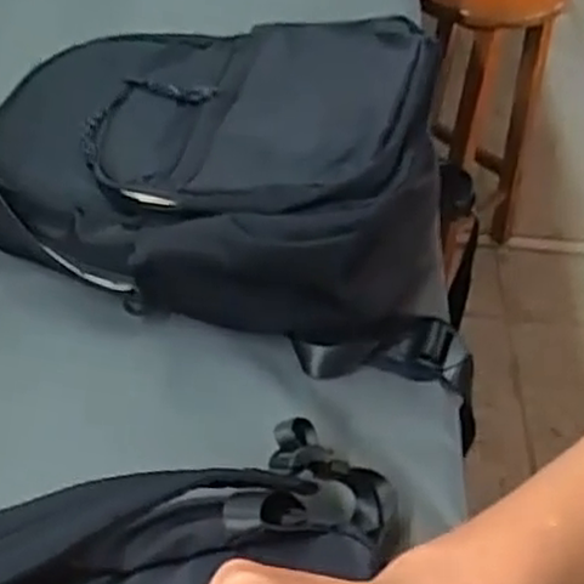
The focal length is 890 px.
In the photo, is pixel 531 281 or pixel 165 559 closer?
pixel 165 559

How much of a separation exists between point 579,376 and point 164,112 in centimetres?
117.2

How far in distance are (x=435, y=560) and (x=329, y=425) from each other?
319 mm

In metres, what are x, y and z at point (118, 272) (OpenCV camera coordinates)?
(-0.124, -0.014, 0.631)

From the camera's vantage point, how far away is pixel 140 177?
667mm

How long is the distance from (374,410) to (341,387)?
2.9 cm

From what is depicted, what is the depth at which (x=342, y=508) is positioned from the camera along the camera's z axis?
0.568m

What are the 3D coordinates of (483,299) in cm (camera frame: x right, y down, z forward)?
(39.0, 1.6, 183.0)

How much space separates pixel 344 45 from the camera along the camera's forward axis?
0.725 meters

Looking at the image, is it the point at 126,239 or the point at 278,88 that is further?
the point at 278,88

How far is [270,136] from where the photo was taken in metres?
0.658

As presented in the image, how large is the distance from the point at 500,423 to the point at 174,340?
43.87 inches

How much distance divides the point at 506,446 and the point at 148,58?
107.7 centimetres

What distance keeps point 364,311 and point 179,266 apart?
13.4 cm

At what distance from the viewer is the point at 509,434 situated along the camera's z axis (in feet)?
5.304

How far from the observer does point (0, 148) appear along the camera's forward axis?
700 millimetres

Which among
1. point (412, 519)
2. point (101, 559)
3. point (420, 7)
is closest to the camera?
point (101, 559)

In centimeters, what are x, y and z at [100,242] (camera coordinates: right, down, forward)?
(-13.8, -3.6, 63.4)

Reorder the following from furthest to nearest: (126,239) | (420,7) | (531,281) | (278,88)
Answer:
(531,281)
(420,7)
(278,88)
(126,239)

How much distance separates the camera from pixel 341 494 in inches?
22.41

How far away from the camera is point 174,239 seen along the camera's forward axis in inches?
23.62

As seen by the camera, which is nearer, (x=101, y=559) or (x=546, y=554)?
(x=546, y=554)

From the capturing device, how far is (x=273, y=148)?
2.113 feet
